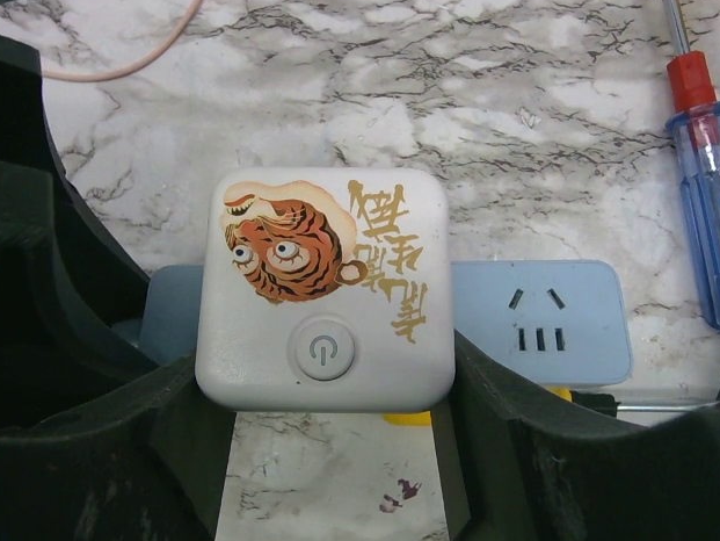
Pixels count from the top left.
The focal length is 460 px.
For this image, determine the depth of the spot at pixel (649, 172). Measure in mm. 208 mm
In the actual world, the spot at pixel (116, 50) is how far from the spot at pixel (462, 218) (mm)? 202 mm
checking depth order, the spot at pixel (462, 218) or the spot at pixel (55, 469) nearer the camera? The spot at pixel (55, 469)
By how much does the camera's distance to the spot at pixel (116, 50) exceed its distance to the spot at pixel (168, 346) (mm)? 78 mm
Where along the depth axis is the spot at pixel (696, 281), counting from the camera (mm)? 203 mm
What's the distance to the spot at pixel (503, 204) from the camera position (mm)? 214 mm
